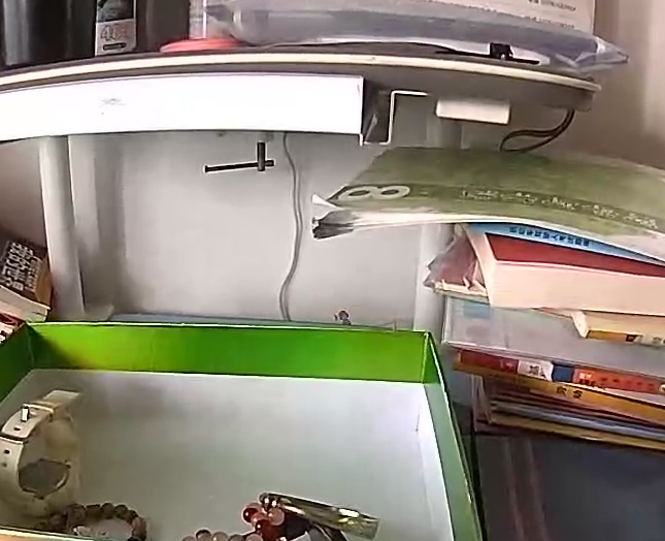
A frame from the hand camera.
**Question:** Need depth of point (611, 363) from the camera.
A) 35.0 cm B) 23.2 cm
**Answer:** A)

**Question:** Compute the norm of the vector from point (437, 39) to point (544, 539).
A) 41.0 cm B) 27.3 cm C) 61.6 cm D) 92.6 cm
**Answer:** B)

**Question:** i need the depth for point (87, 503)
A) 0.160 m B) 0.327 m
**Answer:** B)

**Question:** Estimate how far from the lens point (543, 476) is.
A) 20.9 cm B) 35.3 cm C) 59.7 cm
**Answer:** B)

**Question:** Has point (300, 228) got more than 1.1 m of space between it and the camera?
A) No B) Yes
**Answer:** A)

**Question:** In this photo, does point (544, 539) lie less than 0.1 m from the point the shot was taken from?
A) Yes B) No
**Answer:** B)

